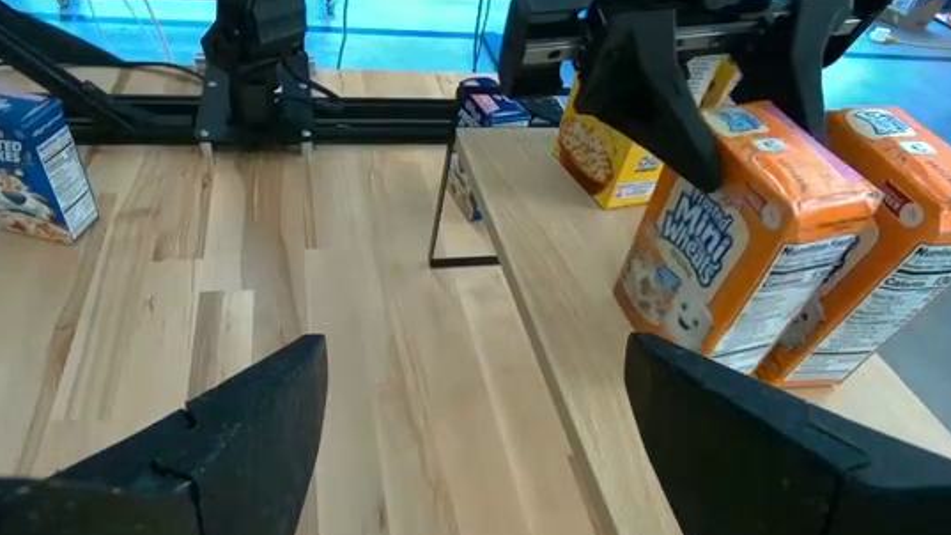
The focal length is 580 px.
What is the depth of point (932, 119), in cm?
296.9
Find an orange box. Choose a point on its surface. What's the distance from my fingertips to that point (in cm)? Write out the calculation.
Where the fingertips would meet: at (484, 354), depth ~ 10.9 cm
Orange box: at (911, 254), depth ~ 22.4 cm
Forward = object depth - fingertip depth = 22.4 - 10.9 = 11.5 cm
Right of the fingertips ~ 18.0 cm
Down from the fingertips ~ -1.9 cm
Distance = sqrt(forward**2 + right**2 + down**2) = sqrt(11.5**2 + 18.0**2 + (-1.9)**2) = 21.4 cm
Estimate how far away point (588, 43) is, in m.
0.257
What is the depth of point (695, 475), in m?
0.083
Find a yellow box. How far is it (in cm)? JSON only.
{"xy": [613, 167], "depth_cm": 37.1}
